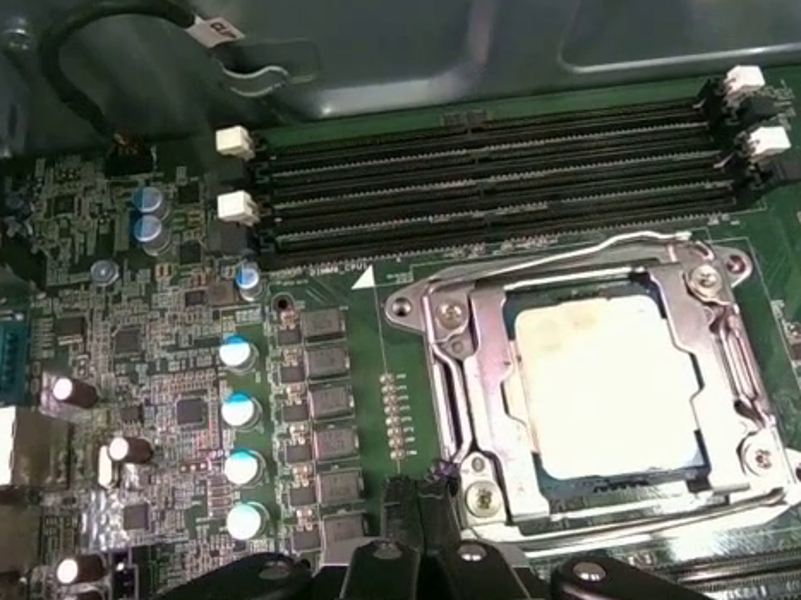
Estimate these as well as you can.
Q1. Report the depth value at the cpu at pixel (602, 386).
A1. 17.1 cm from the camera.

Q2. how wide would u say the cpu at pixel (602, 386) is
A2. Best guess: 4.4 cm.

